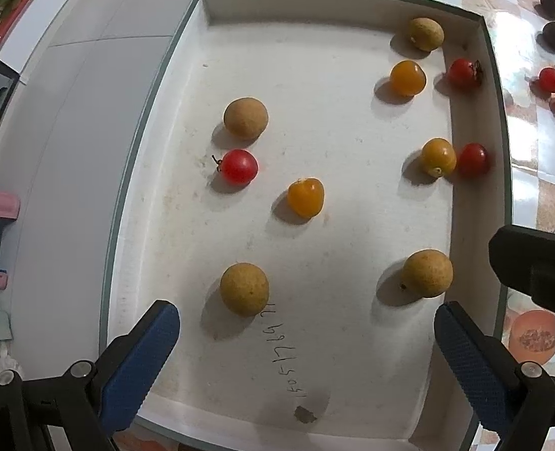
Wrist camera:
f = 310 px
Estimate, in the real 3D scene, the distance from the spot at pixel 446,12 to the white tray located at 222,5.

approx 16.5 centimeters

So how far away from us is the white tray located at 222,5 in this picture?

Around 19.3 centimeters.

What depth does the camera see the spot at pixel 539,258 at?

The spot at pixel 539,258 sits about 5.8 centimeters away.

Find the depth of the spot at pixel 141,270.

I'd estimate 18.5 centimeters.

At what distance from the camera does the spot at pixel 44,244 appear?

I'd estimate 87.5 centimeters.

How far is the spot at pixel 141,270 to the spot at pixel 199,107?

Close to 11.3 centimeters.

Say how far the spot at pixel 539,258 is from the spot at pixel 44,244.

Around 121.1 centimeters.

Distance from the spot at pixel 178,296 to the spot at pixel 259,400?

~7.8 centimeters

